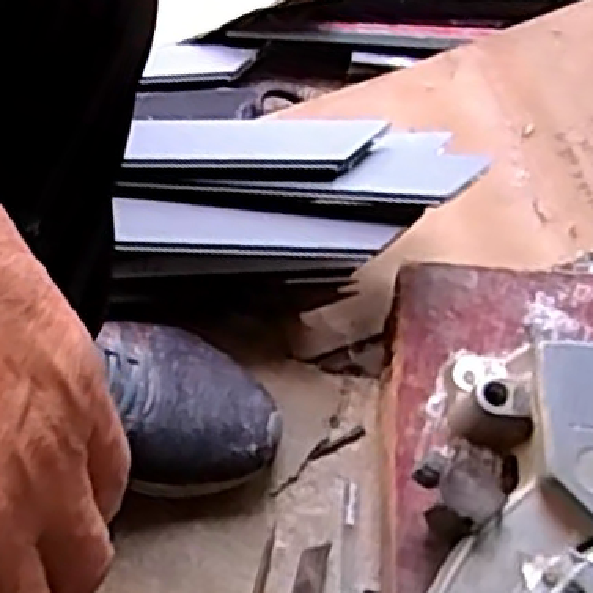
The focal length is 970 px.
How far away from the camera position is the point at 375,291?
2.371ft

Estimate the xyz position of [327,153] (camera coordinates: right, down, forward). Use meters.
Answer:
(0.021, -0.097, 0.657)

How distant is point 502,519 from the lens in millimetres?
606

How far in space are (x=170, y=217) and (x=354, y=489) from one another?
0.222m

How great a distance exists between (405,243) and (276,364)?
5.05 inches

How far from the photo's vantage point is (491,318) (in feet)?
2.337

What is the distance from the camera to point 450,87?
0.759 meters

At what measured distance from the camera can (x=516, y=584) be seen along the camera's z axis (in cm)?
60.0

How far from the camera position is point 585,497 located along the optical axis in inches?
23.55

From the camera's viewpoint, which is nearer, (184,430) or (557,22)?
(184,430)

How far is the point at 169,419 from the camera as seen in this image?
2.087 ft

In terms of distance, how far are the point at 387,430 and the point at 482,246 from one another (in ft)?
0.510

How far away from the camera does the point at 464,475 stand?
0.595 meters

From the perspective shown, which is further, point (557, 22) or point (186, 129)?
point (557, 22)

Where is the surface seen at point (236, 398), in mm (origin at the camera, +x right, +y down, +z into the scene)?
(-41, 66, 656)

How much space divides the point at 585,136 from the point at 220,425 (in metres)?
0.359

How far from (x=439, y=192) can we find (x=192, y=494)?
26.0 cm

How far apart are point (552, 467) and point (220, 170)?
274 millimetres

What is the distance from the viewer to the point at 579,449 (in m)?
0.610

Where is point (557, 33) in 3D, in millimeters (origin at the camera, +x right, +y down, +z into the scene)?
(200, -204, 763)
